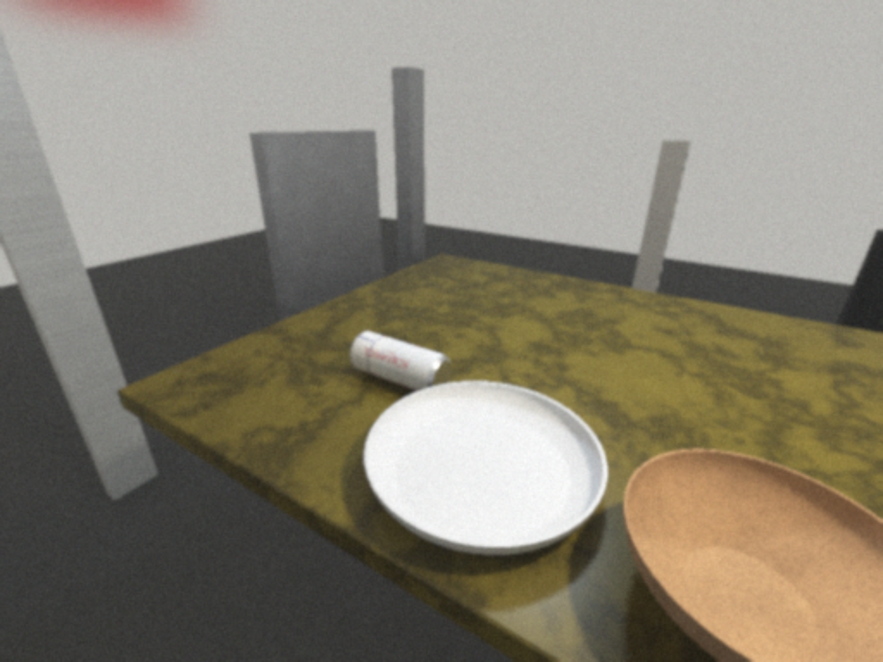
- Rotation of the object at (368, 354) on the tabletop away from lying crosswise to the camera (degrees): 32
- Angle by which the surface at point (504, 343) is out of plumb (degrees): 90
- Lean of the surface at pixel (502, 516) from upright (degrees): 90
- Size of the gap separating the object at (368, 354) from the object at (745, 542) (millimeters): 250
